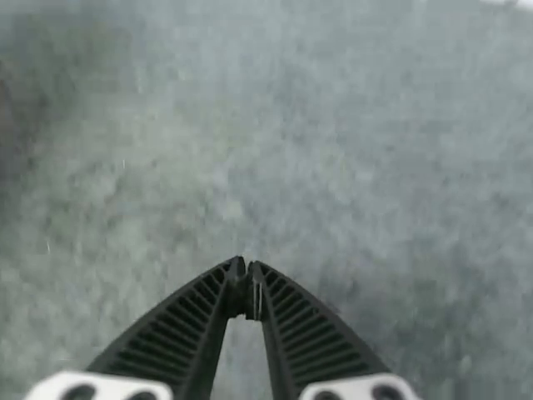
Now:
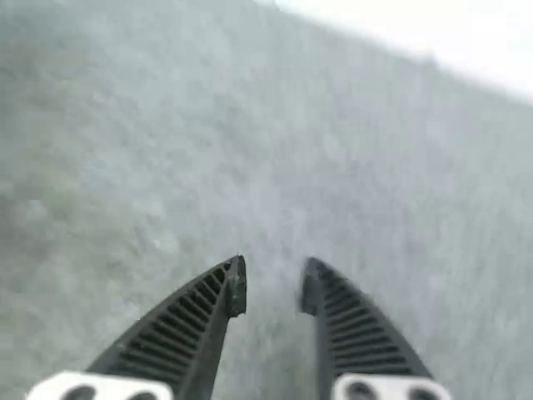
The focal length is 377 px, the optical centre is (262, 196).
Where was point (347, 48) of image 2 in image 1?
out of view
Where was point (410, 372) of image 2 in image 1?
on the gripper
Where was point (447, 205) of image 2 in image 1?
out of view
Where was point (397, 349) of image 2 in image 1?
on the gripper
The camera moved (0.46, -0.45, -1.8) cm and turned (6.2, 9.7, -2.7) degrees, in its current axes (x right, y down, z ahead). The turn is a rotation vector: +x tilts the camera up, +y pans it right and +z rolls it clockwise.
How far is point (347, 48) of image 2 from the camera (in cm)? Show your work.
Same point in image 1: out of view, so can't triangulate
Estimated depth ~ 37.6 cm
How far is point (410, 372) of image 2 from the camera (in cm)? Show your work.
Same point in image 1: it moves with the camera, so can't triangulate
Estimated depth ~ 8.0 cm
